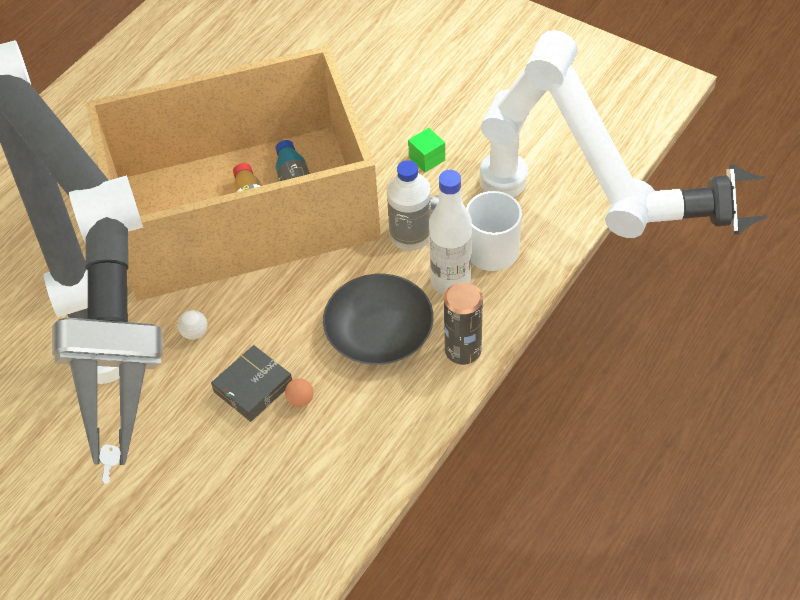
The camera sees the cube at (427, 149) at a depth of 7 feet.
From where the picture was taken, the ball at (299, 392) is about 6 feet away.
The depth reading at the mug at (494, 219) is 6 feet.
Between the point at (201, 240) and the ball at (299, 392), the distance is 1 foot.
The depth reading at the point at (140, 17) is 7 feet.
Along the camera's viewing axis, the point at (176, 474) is 6 feet out.
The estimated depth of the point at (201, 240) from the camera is 6 feet.
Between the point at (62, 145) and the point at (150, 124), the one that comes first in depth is the point at (62, 145).
